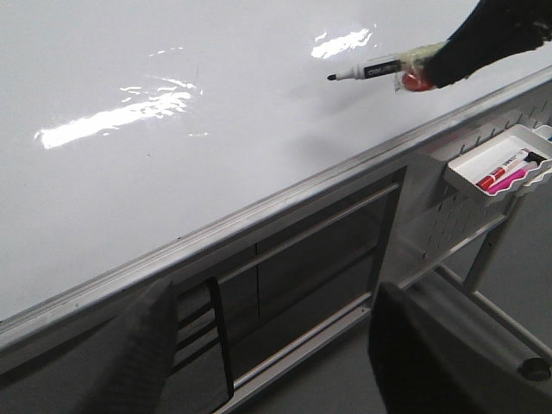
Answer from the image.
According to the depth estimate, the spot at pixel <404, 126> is 479 mm from the camera.
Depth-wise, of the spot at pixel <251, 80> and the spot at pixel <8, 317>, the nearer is the spot at pixel <8, 317>.
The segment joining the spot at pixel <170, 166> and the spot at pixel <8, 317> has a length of 158 mm.
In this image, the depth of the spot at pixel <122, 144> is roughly 333 mm.
